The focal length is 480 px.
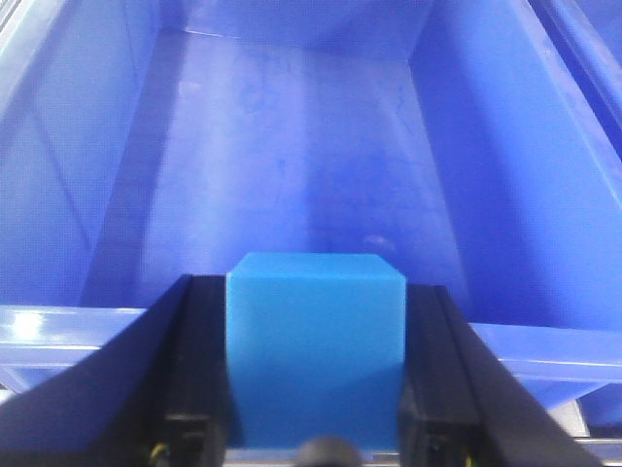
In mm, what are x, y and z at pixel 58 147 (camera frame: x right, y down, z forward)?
(-148, -39, 298)

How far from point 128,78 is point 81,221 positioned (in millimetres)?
169

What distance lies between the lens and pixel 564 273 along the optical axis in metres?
0.303

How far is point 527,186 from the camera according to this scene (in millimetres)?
349

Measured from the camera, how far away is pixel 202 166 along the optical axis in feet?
1.481

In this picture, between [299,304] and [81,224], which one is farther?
[81,224]

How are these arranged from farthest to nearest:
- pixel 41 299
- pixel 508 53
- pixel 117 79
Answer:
pixel 117 79
pixel 508 53
pixel 41 299

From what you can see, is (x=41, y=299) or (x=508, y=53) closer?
(x=41, y=299)

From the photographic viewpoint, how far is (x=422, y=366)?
0.273ft

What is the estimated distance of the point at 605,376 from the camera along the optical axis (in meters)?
0.207

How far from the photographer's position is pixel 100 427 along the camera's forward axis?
0.059 metres

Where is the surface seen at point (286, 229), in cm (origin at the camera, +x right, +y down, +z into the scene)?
(-1.2, 1.5, 42.3)

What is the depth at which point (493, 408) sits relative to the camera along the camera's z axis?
71 millimetres

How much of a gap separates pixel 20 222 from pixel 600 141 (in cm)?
33.7

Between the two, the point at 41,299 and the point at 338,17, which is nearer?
the point at 41,299

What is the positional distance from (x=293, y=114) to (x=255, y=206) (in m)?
0.137

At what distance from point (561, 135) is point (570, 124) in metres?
0.011

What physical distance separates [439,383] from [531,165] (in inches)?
12.16

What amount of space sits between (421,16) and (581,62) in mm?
243

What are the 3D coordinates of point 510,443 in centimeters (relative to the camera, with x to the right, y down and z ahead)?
(2.7, 3.0, 6.3)

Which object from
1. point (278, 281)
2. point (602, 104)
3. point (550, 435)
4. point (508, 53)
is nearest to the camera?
point (550, 435)

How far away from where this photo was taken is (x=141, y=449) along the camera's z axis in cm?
6.9

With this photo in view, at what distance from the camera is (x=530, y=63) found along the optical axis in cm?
36.0
